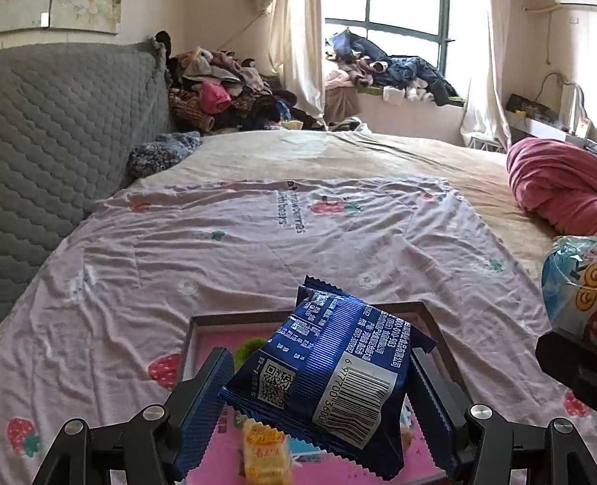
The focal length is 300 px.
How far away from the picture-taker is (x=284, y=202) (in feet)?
2.23

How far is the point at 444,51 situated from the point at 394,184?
10.097ft

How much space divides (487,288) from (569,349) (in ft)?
1.39

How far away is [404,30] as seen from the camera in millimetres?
2561

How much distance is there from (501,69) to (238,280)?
115.37 inches

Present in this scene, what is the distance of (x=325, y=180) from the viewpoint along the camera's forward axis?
0.84 metres

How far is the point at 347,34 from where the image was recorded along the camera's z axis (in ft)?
7.92

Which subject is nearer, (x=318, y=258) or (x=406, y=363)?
(x=406, y=363)

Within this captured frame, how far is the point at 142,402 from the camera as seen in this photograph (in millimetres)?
277

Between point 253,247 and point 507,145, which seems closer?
point 253,247

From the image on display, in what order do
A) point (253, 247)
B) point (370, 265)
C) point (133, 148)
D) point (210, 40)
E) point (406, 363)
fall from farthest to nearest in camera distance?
point (210, 40) > point (133, 148) > point (253, 247) > point (370, 265) > point (406, 363)

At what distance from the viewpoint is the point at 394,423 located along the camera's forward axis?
8.5cm

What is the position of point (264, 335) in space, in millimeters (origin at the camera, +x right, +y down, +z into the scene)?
(-43, 114, 361)

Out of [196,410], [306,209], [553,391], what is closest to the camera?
[196,410]

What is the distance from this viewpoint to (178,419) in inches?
2.72

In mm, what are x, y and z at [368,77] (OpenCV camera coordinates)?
(585, -1491, 2338)

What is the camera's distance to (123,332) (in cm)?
35.9

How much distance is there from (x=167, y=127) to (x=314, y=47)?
1387 mm

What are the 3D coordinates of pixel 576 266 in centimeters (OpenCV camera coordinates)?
(10.1, 0.5, 7.4)

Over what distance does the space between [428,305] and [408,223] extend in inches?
9.45

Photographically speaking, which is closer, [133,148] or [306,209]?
[306,209]

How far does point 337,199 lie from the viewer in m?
0.70

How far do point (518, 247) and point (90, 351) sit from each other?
2.747ft
